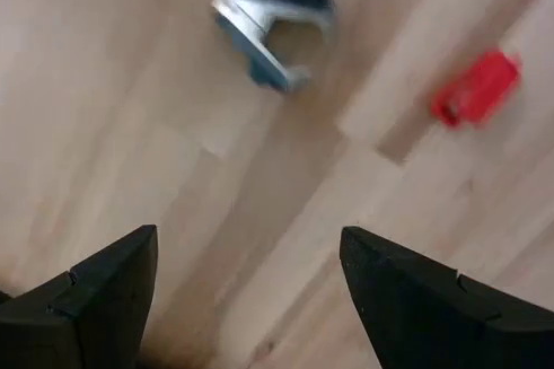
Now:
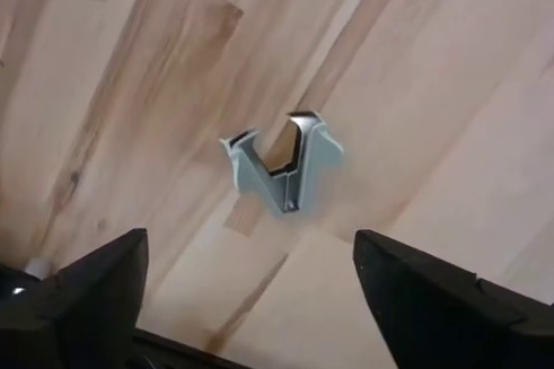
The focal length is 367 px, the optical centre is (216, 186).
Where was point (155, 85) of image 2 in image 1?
[341, 297]
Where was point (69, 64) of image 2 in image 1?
[283, 280]
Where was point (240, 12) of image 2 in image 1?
hidden
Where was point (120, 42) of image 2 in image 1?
[321, 270]
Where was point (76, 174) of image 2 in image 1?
[272, 343]
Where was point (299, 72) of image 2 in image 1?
hidden
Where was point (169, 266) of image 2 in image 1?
out of view
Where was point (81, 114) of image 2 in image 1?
[284, 309]
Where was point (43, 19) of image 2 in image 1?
[271, 254]
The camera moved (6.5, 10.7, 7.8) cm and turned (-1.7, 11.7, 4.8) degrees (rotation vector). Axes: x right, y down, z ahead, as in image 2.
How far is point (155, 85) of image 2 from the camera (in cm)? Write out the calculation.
Same point in image 1: (341, 297)
Lens distortion: small
Corrected for the turn = (341, 297) rotated by (1.7, -11.7, -4.8) degrees = (269, 273)
Parallax in y = 273 - 85 = 188 px
Pixels from centre = 273 - 186 = 87 px
Depth = (focal length * move down - pixels from centre * move ahead) / parallax = (367 * 10.7 - 87 * 7.8) / 188 = (3926.9 - 678.6) / 188 = 3248.3 / 188 = 17.3 cm
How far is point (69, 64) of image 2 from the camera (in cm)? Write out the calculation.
Same point in image 1: (283, 280)
Lens distortion: small
Corrected for the turn = (283, 280) rotated by (1.7, -11.7, -4.8) degrees = (214, 264)
Parallax in y = 264 - 64 = 200 px
Pixels from centre = 264 - 186 = 78 px
Depth = (focal length * move down - pixels from centre * move ahead) / parallax = (367 * 10.7 - 78 * 7.8) / 200 = (3926.9 - 608.4) / 200 = 3318.5 / 200 = 16.6 cm
